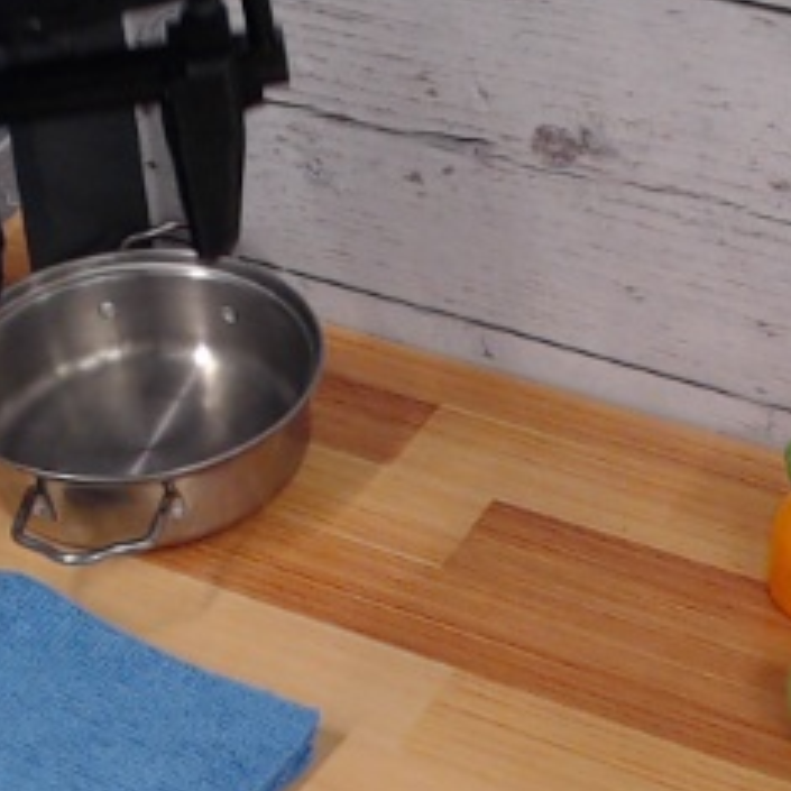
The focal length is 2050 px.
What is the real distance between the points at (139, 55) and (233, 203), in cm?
3.8
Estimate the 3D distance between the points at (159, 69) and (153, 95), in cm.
0.7
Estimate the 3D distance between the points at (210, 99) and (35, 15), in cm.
4.1
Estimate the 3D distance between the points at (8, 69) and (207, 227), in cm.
5.5
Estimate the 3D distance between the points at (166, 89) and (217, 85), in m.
0.01
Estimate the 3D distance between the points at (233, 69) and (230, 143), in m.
0.02
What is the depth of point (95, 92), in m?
0.45
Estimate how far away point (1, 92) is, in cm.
44.8
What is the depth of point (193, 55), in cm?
44.3
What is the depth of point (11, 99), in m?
0.45
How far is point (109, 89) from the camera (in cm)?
45.1
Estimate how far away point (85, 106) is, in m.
0.45
